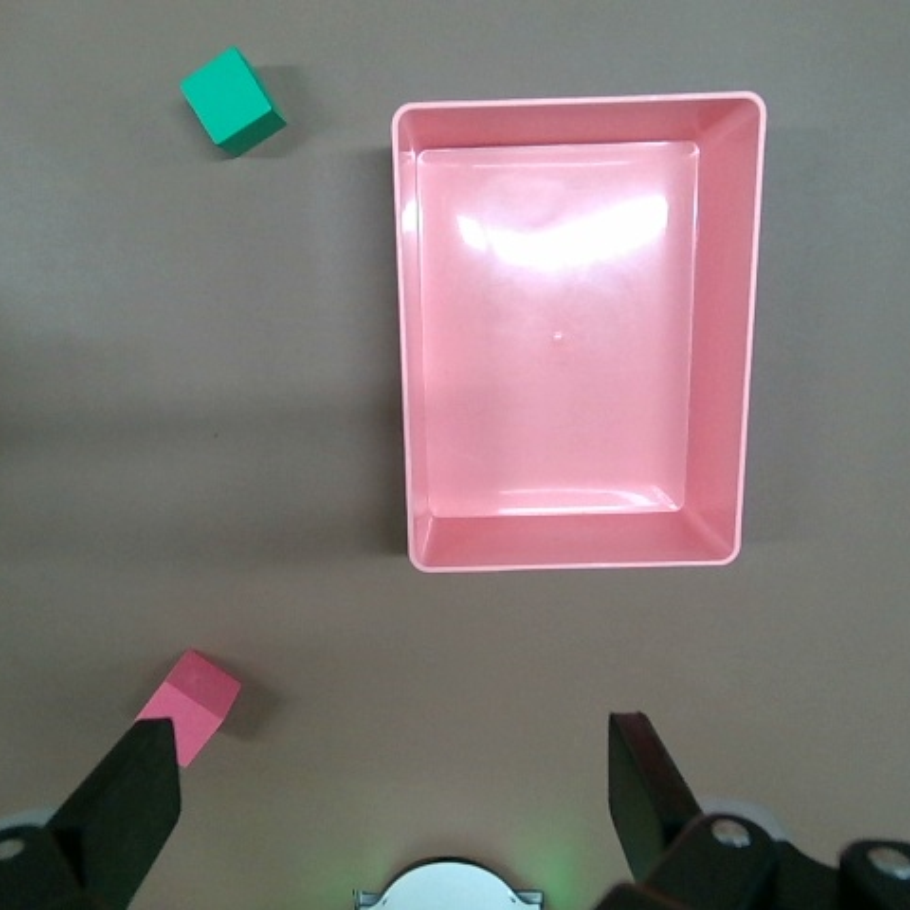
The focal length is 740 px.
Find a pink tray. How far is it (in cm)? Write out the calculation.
Pixel: (740, 342)
Edges: (577, 100), (589, 568)
Span in pixels = √((589 - 577)² + (568 - 100)²) = 468 px
Physical span ≈ 32.4 cm
Distance from the camera = focal length × physical span / span in pixels = 740 × 32.4 / 468 = 51.2 cm
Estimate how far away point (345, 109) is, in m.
0.56
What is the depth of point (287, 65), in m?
0.55
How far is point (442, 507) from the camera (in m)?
0.63
